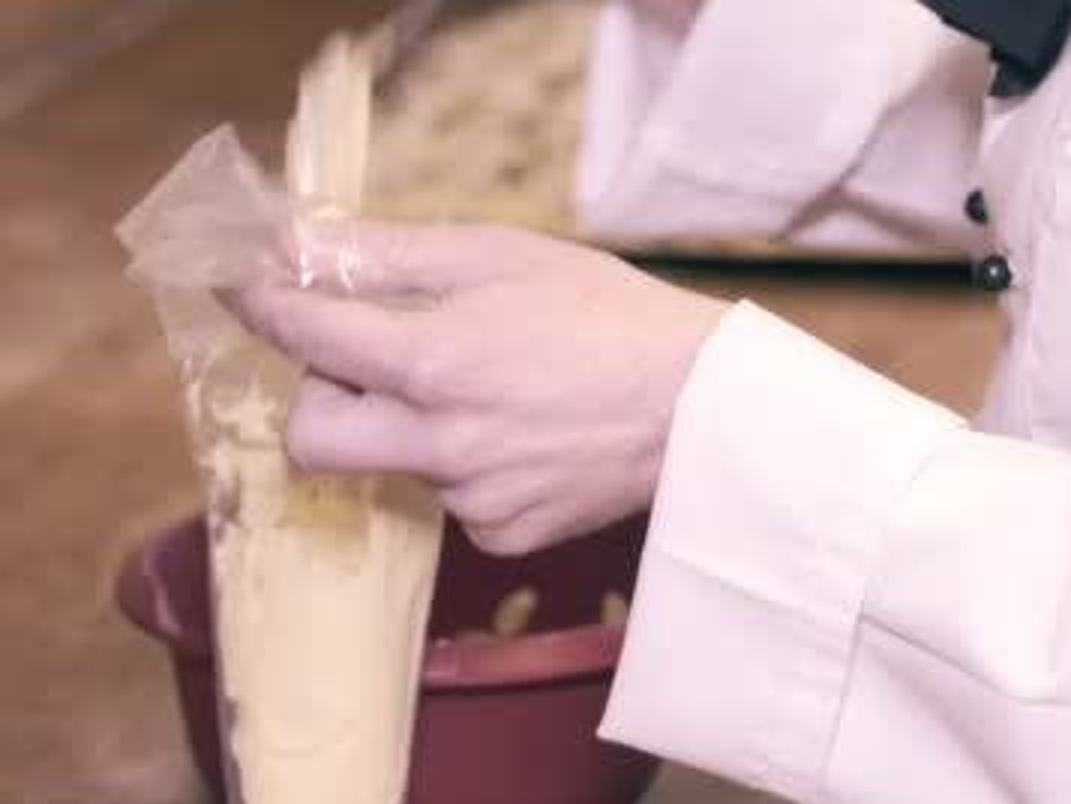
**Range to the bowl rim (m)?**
1.41m

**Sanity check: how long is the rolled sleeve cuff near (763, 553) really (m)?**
0.14m

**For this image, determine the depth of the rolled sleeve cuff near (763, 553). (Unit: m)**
1.29m

